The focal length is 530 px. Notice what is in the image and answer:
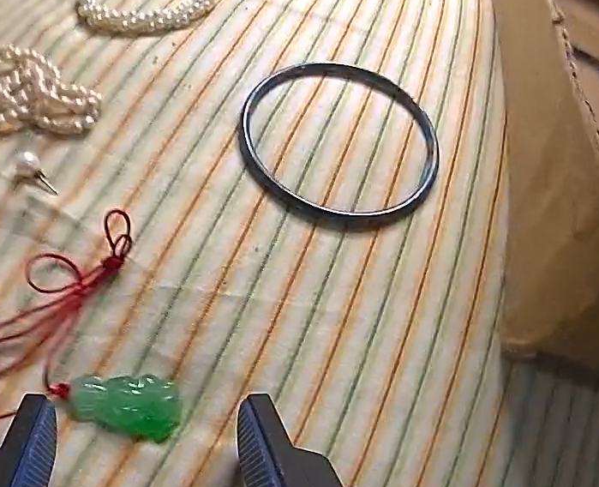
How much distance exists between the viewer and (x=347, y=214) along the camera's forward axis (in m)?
0.162

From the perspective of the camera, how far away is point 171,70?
18.3cm

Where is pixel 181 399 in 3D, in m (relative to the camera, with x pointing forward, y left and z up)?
(0.131, 0.030, -0.041)

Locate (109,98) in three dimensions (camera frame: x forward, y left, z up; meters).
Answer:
(0.173, 0.065, 0.052)

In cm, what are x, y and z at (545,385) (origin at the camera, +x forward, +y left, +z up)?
(15.1, -8.1, -4.2)

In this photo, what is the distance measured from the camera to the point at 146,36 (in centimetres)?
19.1

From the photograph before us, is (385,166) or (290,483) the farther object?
(385,166)

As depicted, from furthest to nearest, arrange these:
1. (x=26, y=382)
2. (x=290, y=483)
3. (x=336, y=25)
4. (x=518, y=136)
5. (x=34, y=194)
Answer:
1. (x=336, y=25)
2. (x=518, y=136)
3. (x=34, y=194)
4. (x=26, y=382)
5. (x=290, y=483)

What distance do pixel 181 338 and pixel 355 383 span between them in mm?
49

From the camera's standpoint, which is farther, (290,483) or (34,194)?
(34,194)

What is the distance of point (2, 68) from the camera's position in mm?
173

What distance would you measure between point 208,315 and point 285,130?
0.228 ft

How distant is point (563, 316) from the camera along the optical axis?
4.81 inches

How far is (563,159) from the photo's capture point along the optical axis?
0.419 ft

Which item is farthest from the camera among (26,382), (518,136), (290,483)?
(518,136)

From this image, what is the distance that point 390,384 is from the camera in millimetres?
142

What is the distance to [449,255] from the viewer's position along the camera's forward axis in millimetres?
165

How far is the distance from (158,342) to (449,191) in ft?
0.354

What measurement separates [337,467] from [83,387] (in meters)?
0.071

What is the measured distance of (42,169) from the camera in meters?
0.155

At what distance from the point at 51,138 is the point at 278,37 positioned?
97mm

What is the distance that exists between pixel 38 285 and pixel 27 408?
0.164 ft

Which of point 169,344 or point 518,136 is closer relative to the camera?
point 169,344
